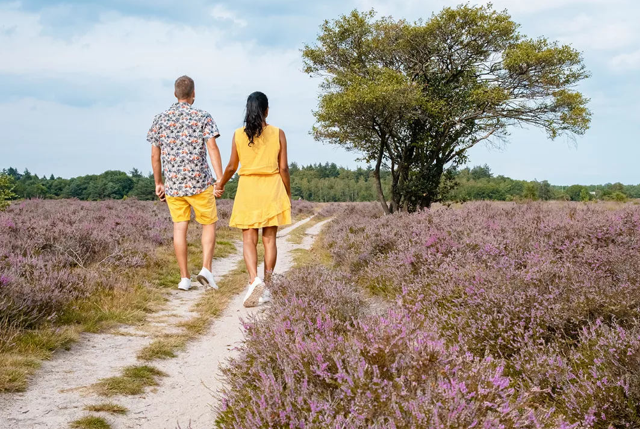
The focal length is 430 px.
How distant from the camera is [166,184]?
6.22 metres

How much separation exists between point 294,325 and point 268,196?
8.76ft

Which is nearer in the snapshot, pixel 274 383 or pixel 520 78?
pixel 274 383

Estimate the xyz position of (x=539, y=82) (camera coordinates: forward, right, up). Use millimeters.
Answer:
(16904, 8527, 5136)

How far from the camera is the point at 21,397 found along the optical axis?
296cm

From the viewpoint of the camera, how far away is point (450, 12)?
16440 millimetres

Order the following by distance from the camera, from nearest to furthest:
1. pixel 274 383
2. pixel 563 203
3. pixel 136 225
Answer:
pixel 274 383
pixel 136 225
pixel 563 203

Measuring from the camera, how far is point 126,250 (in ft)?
24.2

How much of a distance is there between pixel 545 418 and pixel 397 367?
71cm

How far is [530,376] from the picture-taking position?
2.62m

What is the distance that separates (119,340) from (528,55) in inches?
657

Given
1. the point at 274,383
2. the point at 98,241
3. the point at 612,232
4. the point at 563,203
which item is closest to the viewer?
the point at 274,383

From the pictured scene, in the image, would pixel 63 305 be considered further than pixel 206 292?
No

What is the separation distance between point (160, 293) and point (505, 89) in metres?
15.7

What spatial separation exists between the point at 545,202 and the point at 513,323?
16939 millimetres

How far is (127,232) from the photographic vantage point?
920 cm

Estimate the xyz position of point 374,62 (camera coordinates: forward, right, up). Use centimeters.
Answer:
(1831, 228, 635)

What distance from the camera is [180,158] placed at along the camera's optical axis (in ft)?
20.1

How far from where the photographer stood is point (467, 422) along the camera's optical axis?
1763mm

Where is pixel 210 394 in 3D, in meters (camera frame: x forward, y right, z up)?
(3.18, -0.81, -1.33)

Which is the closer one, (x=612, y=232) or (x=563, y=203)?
(x=612, y=232)

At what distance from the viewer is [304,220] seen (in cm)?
2897

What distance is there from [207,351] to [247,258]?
1.75 meters
